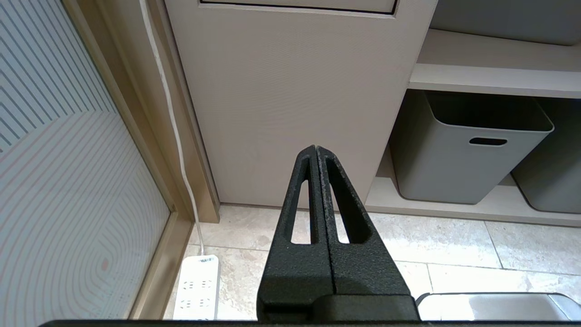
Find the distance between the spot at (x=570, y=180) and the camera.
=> 70.8cm.
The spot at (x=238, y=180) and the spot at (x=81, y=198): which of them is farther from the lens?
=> The spot at (x=238, y=180).
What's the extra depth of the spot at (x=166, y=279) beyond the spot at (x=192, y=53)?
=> 18.0cm.
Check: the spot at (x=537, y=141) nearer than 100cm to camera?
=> Yes.
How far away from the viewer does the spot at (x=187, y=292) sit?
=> 67.2cm.
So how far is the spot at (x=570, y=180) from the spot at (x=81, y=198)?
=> 102.5cm.
